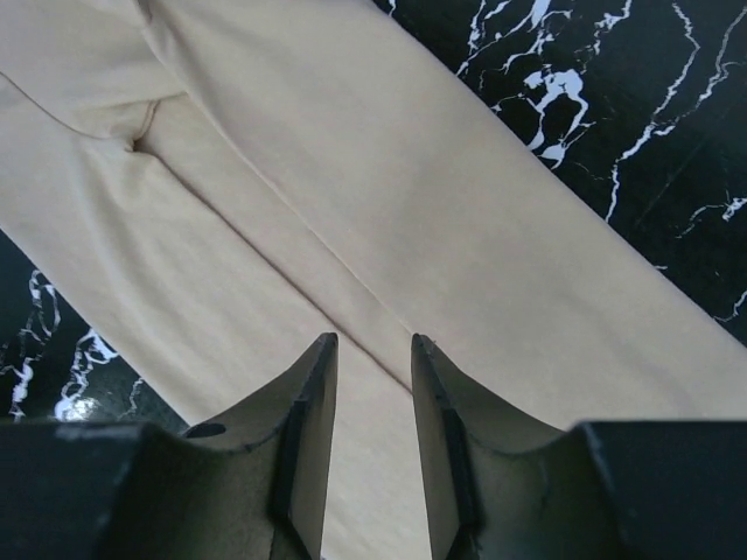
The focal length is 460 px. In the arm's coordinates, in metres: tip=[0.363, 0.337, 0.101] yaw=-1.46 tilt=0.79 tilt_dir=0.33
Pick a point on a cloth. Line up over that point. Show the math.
Cloth: at (239, 177)
Spot straight below the gripper: (410, 307)
Gap right in the picture ≈ -0.090 m
Gap up in the picture ≈ 0.067 m
Picture right, in the arm's axes = (cos(yaw), sin(yaw)) = (cos(-1.46), sin(-1.46)) = (0.111, -0.994)
Picture up, in the arm's axes = (-sin(yaw), cos(yaw)) = (0.994, 0.111)
Move = gap right × picture right + gap up × picture up = -0.090 × (0.111, -0.994) + 0.067 × (0.994, 0.111) = (0.057, 0.097) m
New position = tip + move = (0.363, 0.337) + (0.057, 0.097) = (0.420, 0.434) m
Distance to move = √(0.057² + 0.097²) = 0.113 m
Lined up already (within 0.02 m)? 0.113 ≥ 0.02, so no
